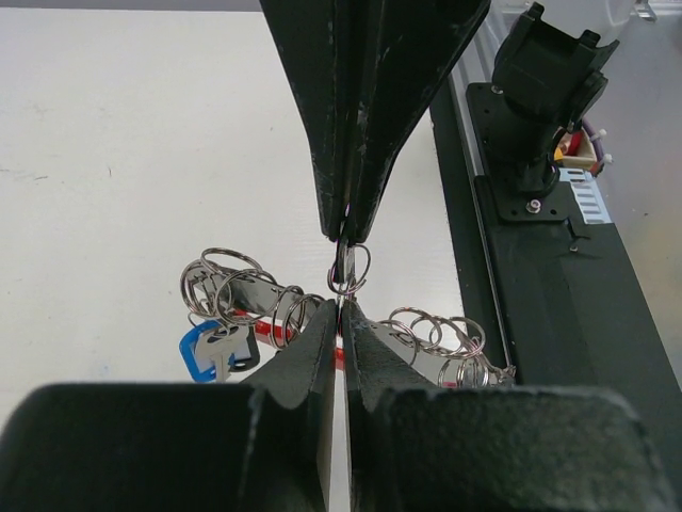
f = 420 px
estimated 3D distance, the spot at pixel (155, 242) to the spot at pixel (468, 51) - 45.1 cm.
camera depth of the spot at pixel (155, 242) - 39.1 cm.
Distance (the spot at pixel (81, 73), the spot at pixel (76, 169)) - 15.5 cm.
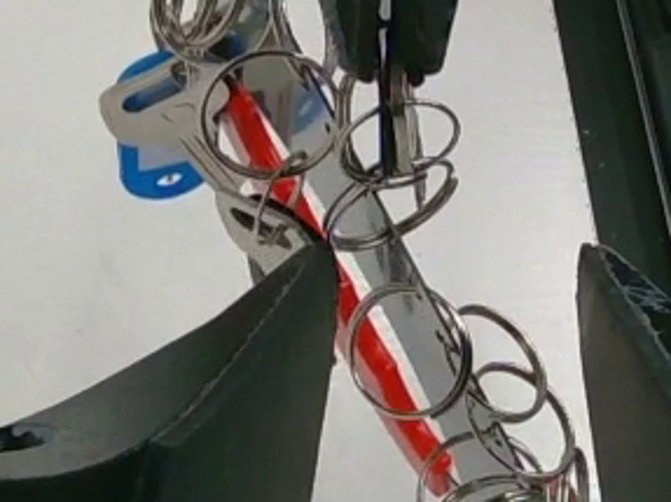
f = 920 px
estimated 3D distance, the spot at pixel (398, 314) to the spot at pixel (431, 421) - 2.5 cm.
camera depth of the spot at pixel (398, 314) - 16.9 cm.
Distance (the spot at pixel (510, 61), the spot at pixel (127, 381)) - 32.3 cm.
